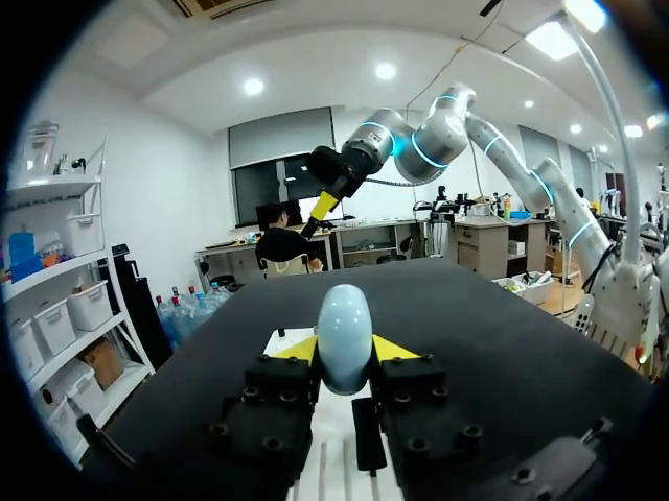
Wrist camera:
<question>Which is closer: pixel (x=529, y=253), pixel (x=443, y=198)?</question>
<answer>That would be pixel (x=529, y=253).</answer>
<question>Find which of pixel (x=309, y=170) and pixel (x=341, y=219) lies farther from the camera.</question>
<answer>Pixel (x=341, y=219) sits farther back.</answer>
<question>Which one is more distant from the lens: pixel (x=498, y=291) or pixel (x=188, y=159)?</question>
<answer>Pixel (x=188, y=159), it's more distant.</answer>
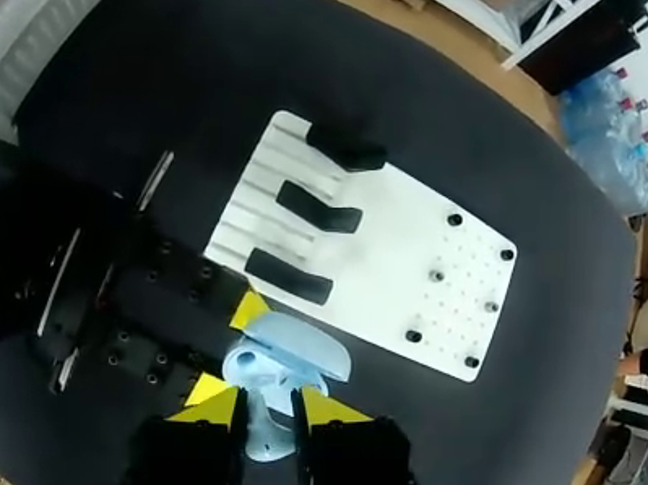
<question>Which is closer: pixel (x=548, y=326), pixel (x=354, y=367)?</question>
<answer>That would be pixel (x=354, y=367).</answer>
<question>Find which of pixel (x=494, y=80) and pixel (x=444, y=203) lies farther from the camera.</question>
<answer>Pixel (x=494, y=80) sits farther back.</answer>
<question>Which one is more distant from the lens: pixel (x=523, y=274) or pixel (x=343, y=333)?</question>
<answer>Pixel (x=523, y=274), it's more distant.</answer>
